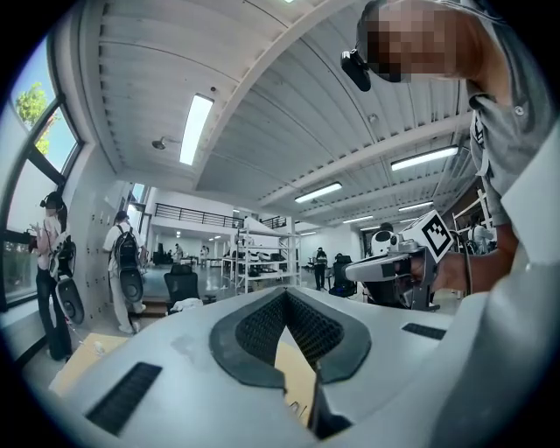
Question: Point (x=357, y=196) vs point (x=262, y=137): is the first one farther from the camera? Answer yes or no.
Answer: Yes

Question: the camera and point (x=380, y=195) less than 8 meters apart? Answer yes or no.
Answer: Yes

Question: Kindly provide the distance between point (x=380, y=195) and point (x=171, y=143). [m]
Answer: 4.87 meters

